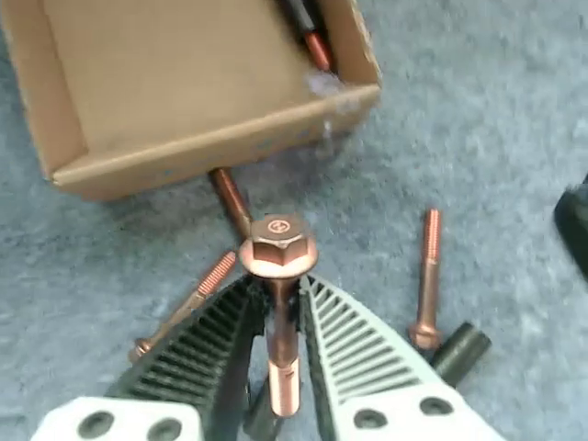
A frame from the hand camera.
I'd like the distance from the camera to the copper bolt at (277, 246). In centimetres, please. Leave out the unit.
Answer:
11.1
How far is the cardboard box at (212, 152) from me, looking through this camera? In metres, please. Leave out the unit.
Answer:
0.194
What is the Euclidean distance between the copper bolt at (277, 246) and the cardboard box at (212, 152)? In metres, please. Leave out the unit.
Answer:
0.097
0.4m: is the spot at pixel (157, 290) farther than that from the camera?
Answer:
no
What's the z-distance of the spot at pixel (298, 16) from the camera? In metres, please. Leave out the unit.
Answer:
0.226
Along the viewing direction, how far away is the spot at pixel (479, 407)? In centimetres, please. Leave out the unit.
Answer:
22.6
